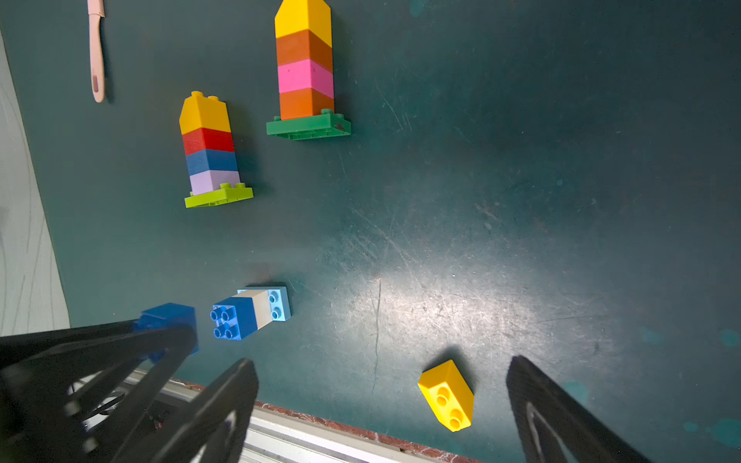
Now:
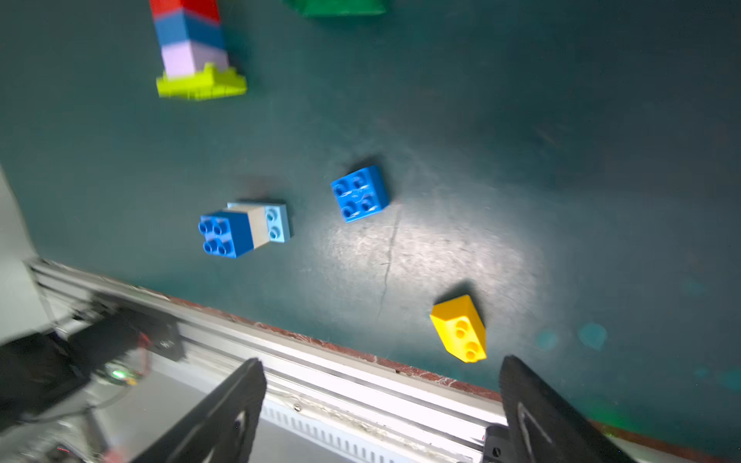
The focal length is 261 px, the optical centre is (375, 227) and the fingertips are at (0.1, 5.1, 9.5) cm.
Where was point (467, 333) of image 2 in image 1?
[448, 400]
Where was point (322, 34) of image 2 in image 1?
[308, 151]
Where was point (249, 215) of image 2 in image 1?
[253, 299]
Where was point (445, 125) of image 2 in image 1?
[406, 211]
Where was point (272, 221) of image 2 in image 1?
[274, 302]
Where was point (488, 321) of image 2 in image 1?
[475, 385]
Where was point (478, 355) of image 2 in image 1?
[463, 423]
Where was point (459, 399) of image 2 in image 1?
out of view
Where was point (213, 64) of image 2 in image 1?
[227, 184]
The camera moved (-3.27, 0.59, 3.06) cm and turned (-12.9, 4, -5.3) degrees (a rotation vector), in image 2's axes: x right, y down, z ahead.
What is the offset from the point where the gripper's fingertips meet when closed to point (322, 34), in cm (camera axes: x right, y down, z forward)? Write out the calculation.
Match in image 1: (308, 151)
Lens distortion: small, but non-square pixels can throw off triangulation
Depth by eye ~ 18.8 cm
Right of the camera ~ -3.9 cm
Down from the camera ~ -13.0 cm
From the fingertips = (right, down, depth) - fingertips = (-3.9, -13.0, 18.8) - (0.1, 5.1, 9.5) = (-4.0, -18.1, 9.3) cm
Between the fingers? no
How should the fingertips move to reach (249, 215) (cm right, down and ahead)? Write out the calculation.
Match in image 1: (253, 299)
Lens distortion: small
Without the rotation = (253, 299) rotated by (12.9, -4, 5.3) degrees = (231, 228)
Parallax in x = 231 - 249 = -18 px
Pixels from centre = 231 - 375 = -144 px
Depth = (focal length * move right - pixels from centre * move ahead) / parallax = (261 * (-3.27) - (-144) * 3.06) / (-18) = (-853.47 - (-440.64)) / (-18) = -412.83 / (-18) = 22.9 cm
Right of the camera ~ -11.2 cm
Down from the camera ~ -1.0 cm
From the fingertips = (right, down, depth) - fingertips = (-11.2, -1.0, 22.9) - (0.1, 5.1, 9.5) = (-11.3, -6.1, 13.4) cm
Between the fingers? no
